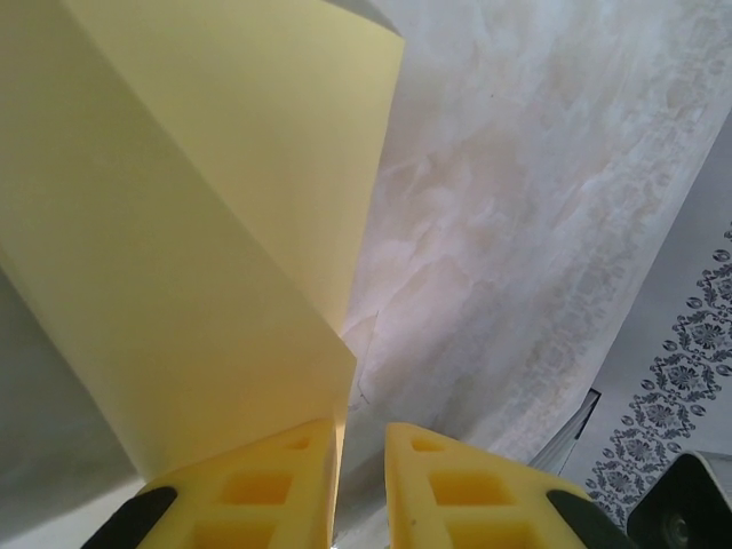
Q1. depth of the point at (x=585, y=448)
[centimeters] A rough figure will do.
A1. That's 63 cm.

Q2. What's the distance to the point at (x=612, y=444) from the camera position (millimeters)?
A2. About 604 mm.

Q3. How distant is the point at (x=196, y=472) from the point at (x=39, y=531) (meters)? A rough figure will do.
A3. Approximately 0.03 m.

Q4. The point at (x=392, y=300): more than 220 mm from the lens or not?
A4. No

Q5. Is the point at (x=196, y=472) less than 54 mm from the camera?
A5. No

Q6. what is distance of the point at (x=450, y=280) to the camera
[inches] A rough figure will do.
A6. It's roughly 6 in from the lens.

